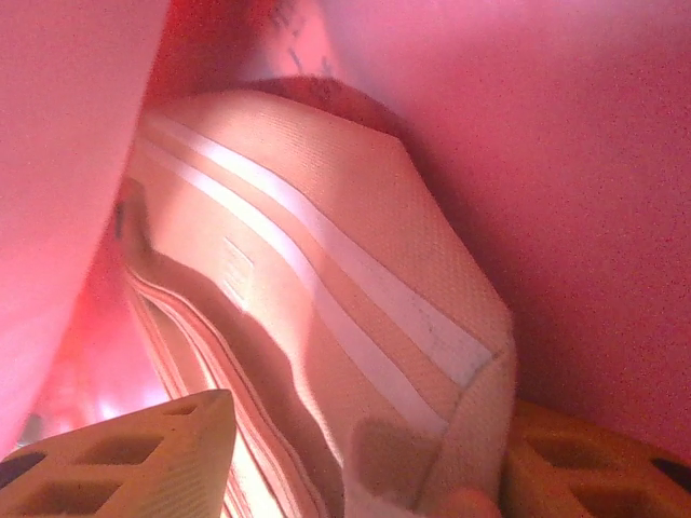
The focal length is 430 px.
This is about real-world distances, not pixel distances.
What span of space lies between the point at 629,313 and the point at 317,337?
56 mm

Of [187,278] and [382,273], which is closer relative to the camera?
[382,273]

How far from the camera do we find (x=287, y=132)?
0.323 ft

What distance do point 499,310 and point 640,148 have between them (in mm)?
35

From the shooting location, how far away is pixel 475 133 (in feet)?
0.279

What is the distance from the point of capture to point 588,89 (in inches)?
2.84

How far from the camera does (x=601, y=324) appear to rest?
7.4cm

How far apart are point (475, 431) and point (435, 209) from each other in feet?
0.126

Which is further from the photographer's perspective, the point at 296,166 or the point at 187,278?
the point at 187,278

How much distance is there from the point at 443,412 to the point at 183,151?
4.07 inches

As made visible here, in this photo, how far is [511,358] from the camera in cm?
6.4

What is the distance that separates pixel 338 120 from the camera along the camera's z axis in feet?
0.314

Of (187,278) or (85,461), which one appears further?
(187,278)

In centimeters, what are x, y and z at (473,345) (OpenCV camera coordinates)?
(2.0, 1.4, 6.4)

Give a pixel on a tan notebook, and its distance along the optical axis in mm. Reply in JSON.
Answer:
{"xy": [323, 247], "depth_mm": 85}

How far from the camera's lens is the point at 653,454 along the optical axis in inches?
2.54

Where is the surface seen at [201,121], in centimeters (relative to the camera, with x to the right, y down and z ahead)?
(-4.0, -3.8, 11.8)

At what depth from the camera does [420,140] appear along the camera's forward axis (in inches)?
3.67
